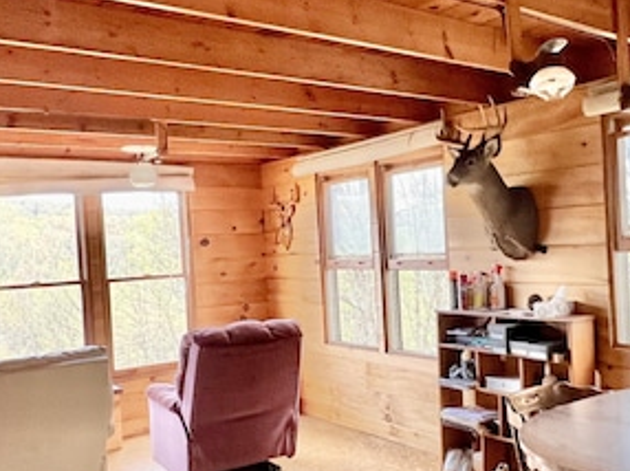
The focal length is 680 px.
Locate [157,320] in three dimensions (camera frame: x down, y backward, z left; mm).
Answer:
(744, -6243, 1312)

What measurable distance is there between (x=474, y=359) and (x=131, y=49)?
249 centimetres

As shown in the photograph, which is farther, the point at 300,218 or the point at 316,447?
the point at 300,218

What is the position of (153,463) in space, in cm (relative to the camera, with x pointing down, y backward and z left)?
(160, -501, 109)

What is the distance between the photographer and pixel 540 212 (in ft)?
12.4

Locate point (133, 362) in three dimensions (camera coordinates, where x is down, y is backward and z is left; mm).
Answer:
(1076, -6093, 1476)

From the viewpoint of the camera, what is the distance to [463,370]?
4092mm

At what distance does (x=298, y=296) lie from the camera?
6.21 metres

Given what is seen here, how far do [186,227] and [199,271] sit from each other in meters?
0.41

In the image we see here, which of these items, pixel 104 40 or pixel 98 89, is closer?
pixel 104 40

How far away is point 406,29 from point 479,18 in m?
0.45

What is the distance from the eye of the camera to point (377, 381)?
5206 mm

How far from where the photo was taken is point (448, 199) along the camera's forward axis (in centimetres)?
453

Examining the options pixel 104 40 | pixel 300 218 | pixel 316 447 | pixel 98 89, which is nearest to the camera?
pixel 104 40

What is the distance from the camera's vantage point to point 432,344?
481 centimetres

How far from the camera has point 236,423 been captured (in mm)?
4290

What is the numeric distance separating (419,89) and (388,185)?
1345 mm

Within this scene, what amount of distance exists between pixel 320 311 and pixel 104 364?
7.73 feet

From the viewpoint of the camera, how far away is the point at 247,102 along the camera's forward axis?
3984 mm

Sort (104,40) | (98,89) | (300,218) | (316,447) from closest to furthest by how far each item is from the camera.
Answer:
(104,40), (98,89), (316,447), (300,218)

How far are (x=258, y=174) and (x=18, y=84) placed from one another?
3154 mm

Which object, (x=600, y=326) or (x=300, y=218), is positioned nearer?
(x=600, y=326)

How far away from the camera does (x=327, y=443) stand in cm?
512
